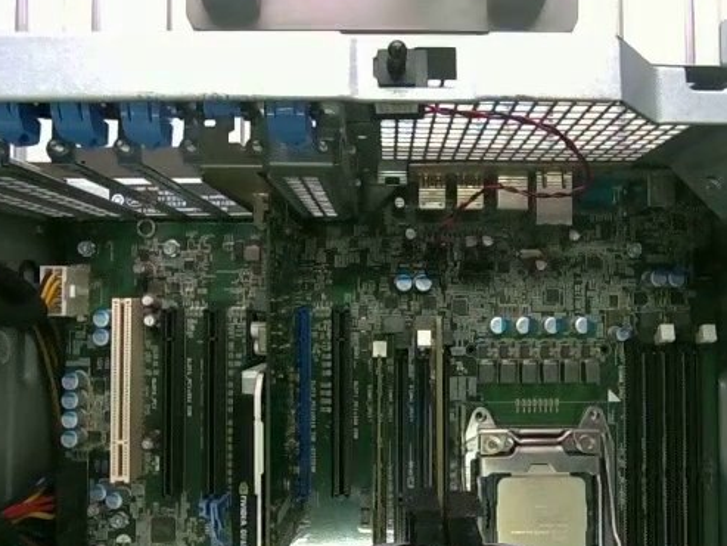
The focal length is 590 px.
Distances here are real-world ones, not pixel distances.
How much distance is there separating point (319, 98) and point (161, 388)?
0.645 feet

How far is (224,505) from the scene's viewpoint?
277mm

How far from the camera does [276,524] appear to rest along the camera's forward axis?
0.729 feet

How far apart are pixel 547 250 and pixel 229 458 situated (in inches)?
7.30

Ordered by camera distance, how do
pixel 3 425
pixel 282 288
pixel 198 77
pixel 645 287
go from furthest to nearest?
pixel 645 287 → pixel 3 425 → pixel 282 288 → pixel 198 77

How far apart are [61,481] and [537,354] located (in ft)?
0.751

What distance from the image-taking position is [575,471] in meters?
0.271

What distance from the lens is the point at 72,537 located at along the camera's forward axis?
0.271 meters

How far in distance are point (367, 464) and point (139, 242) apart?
6.13 inches

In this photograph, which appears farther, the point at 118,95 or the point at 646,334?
the point at 646,334

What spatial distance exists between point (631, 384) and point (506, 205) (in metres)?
0.110

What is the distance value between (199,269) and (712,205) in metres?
0.234

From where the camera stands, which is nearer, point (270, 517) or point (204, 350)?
point (270, 517)

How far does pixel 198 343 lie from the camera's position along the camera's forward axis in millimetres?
289

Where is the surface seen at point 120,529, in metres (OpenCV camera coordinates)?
(-0.118, 0.124, 0.285)

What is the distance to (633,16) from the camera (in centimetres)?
31.1

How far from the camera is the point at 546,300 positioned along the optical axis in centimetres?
28.3

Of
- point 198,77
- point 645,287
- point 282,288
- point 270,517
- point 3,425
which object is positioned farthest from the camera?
point 645,287

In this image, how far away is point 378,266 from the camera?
28.9 cm

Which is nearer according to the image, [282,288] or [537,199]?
[282,288]

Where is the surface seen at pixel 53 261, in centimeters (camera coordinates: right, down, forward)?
(-15.0, -0.5, 29.3)

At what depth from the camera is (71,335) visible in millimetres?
292

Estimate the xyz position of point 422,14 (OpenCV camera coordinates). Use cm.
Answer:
(3.2, -13.7, 31.1)
